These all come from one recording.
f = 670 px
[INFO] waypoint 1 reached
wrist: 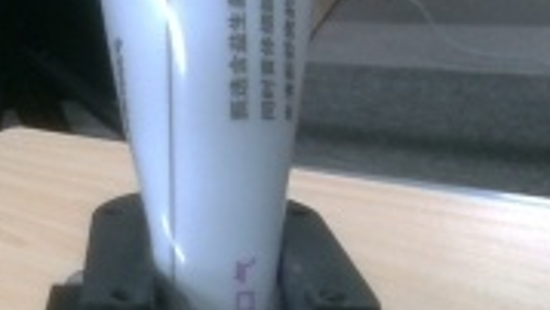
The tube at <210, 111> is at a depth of 0.08 metres.
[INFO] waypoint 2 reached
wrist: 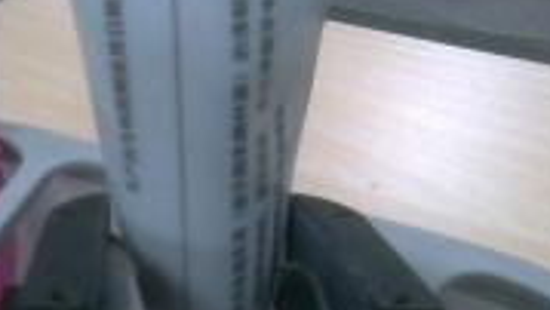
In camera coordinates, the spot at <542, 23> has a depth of 1.62 metres.
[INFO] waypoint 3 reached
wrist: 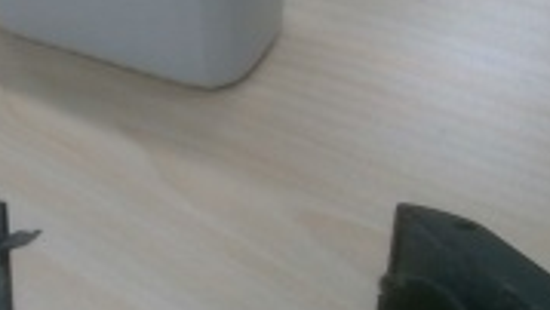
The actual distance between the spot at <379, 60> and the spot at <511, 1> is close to 0.08 metres.
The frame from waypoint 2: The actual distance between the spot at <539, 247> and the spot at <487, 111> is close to 0.08 metres.
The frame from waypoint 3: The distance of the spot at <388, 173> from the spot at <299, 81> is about 0.06 metres.
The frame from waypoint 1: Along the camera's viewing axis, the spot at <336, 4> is 1.97 metres out.
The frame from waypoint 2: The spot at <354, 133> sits 0.32 metres from the camera.
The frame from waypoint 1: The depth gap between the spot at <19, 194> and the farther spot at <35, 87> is 0.93 metres.
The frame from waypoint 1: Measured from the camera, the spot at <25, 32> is 1.36 metres away.
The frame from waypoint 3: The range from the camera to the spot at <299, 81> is 0.31 metres.
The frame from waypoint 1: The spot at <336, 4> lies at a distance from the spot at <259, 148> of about 1.94 metres.
